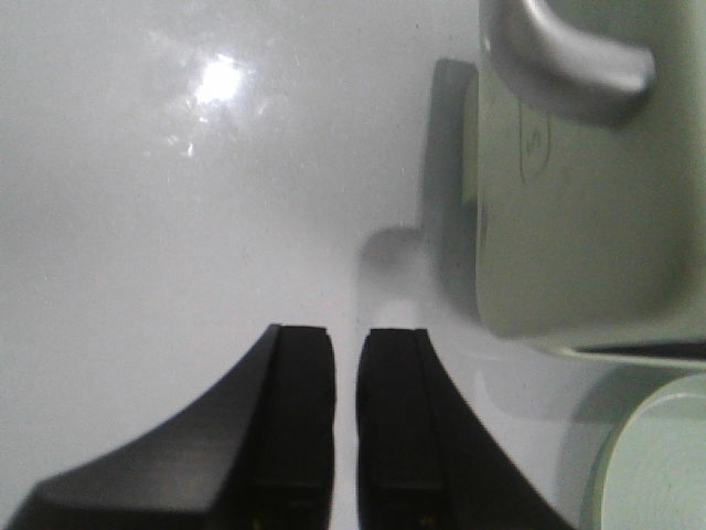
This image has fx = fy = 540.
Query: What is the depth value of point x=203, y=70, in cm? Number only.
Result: 35.6
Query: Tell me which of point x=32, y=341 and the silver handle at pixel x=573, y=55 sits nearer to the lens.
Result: silver handle at pixel x=573, y=55
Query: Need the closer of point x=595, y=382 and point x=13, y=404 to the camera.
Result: point x=13, y=404
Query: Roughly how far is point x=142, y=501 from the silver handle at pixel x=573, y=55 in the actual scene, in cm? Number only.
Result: 13.4
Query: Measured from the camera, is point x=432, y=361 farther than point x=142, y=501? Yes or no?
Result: Yes.
